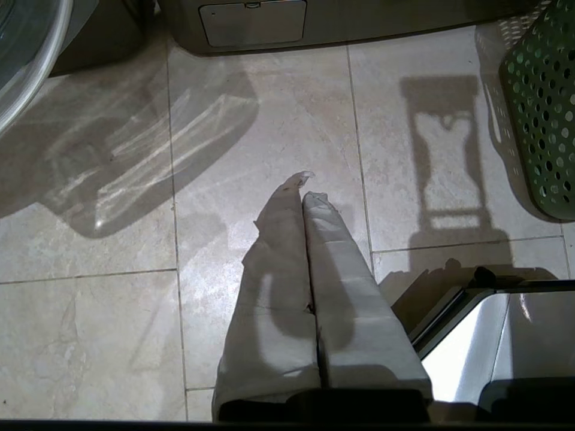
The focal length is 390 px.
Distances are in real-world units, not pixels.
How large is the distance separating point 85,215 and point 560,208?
31.44 inches

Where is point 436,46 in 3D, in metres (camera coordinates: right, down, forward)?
(0.276, -0.316, 0.741)

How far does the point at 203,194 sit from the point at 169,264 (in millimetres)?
137

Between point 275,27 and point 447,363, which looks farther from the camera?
point 275,27

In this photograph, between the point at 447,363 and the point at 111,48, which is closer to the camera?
the point at 447,363

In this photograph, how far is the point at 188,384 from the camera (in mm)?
643

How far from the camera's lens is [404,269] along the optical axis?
0.69 metres

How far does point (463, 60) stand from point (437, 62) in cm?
4.8

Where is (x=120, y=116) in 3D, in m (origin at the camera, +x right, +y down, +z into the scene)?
(-0.308, -0.183, 0.697)

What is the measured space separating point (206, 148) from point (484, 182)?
503 millimetres

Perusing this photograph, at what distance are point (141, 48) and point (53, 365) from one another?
1.944 ft

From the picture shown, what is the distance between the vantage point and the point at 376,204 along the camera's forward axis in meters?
0.70

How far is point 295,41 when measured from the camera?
691 millimetres

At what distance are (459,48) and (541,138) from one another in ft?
0.76

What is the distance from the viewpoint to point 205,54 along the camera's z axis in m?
0.71

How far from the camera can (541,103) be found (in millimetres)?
630

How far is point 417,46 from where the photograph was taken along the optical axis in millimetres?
739

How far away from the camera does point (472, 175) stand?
712 mm

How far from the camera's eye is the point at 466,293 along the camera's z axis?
1.483 feet

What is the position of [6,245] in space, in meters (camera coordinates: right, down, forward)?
(-0.502, 0.053, 0.659)

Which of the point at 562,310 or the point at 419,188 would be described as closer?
the point at 562,310
